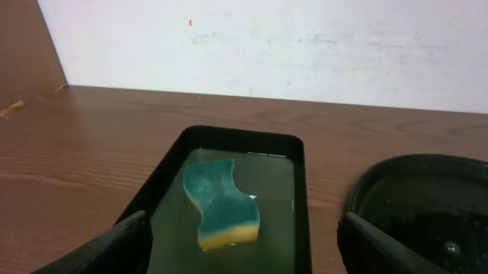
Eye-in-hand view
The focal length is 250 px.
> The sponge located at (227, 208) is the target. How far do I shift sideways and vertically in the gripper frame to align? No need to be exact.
Left by 2cm, down by 12cm
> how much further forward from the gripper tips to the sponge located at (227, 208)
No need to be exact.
Roughly 14cm
